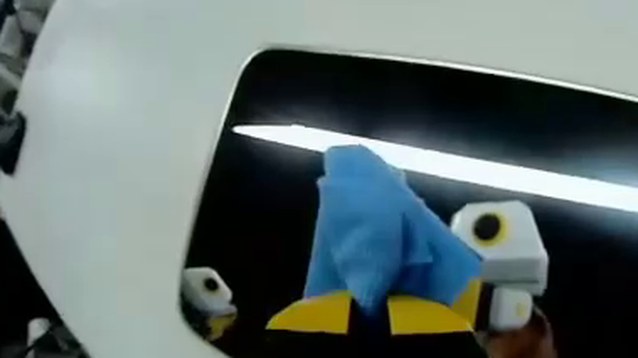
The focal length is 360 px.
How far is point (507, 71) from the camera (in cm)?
13.6
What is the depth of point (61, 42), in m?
0.354
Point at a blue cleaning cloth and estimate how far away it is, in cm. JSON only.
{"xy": [382, 244], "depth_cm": 10.3}
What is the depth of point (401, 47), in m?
0.160
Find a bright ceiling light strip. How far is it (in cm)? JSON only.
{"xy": [445, 165], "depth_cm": 13.5}
